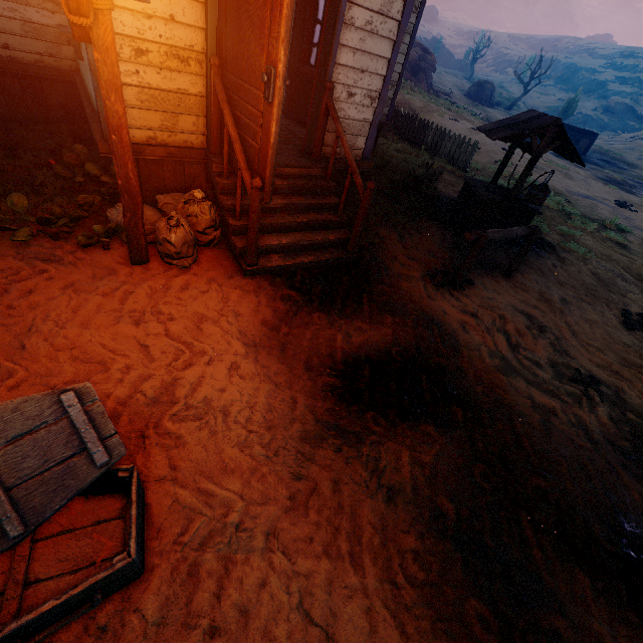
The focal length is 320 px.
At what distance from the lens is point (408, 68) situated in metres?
28.8

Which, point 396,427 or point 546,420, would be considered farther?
point 546,420

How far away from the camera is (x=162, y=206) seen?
14.3 ft

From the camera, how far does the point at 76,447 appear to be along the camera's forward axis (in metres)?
1.75

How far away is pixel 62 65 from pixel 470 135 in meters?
17.7

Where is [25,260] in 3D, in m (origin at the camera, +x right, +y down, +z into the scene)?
(-3.17, -0.65, 3.44)

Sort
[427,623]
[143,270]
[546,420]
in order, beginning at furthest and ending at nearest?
[143,270]
[546,420]
[427,623]

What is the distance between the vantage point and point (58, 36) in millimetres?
5691

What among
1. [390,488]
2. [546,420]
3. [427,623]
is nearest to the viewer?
[427,623]

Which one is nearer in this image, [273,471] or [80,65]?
[273,471]

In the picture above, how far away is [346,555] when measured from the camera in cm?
207

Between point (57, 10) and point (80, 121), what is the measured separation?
63.9 inches

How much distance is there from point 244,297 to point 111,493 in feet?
7.40

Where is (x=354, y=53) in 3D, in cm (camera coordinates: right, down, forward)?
(47, -384, 461)

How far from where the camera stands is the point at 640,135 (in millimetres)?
33531

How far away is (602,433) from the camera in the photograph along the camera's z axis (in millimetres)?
3416

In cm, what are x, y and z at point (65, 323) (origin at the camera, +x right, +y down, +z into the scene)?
(-235, 1, 295)

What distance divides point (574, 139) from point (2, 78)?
3366cm

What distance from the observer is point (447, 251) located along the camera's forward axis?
19.8 ft

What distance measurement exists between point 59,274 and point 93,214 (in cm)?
140

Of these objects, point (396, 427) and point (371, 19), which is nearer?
point (396, 427)

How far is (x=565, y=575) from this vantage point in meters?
2.29

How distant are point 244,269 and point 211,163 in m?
1.63
